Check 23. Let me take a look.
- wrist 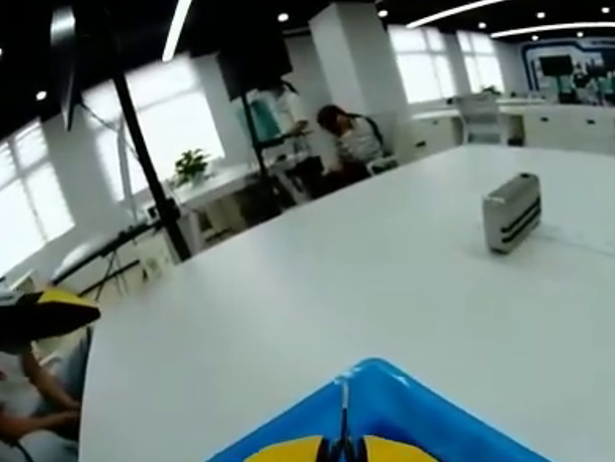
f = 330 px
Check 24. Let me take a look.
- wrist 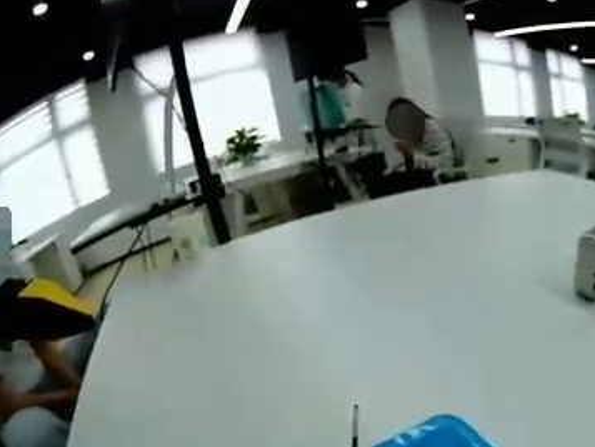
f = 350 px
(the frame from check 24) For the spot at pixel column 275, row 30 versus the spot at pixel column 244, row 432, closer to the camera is the spot at pixel column 244, row 432.
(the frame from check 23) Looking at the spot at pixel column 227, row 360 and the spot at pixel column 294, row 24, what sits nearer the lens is the spot at pixel column 227, row 360.
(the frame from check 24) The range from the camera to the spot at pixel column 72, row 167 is 372.8 centimetres.
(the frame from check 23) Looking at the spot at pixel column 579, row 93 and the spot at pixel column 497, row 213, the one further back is the spot at pixel column 579, row 93.
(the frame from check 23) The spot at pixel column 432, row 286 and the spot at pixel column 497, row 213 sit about 11.0 centimetres from each other.
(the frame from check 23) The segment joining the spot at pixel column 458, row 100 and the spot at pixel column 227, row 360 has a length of 304.4 centimetres.
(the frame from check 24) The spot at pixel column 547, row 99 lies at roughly 478.3 centimetres from the camera.
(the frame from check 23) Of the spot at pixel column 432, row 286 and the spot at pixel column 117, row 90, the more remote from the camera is the spot at pixel column 117, row 90.
